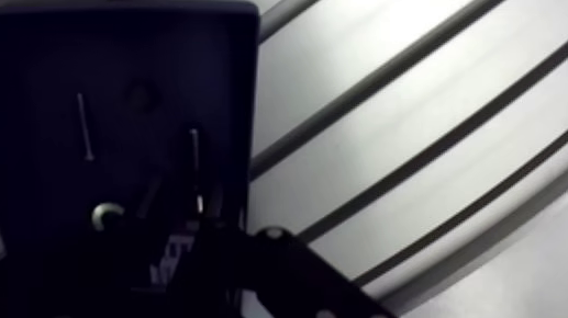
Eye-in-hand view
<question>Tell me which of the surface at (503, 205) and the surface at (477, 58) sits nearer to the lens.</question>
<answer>surface at (477, 58)</answer>
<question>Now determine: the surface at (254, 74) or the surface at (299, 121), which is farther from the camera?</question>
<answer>surface at (299, 121)</answer>
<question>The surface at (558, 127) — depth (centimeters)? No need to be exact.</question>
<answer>20</answer>
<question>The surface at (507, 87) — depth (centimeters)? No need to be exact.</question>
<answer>19</answer>
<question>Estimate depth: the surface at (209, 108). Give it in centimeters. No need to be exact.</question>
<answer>18</answer>
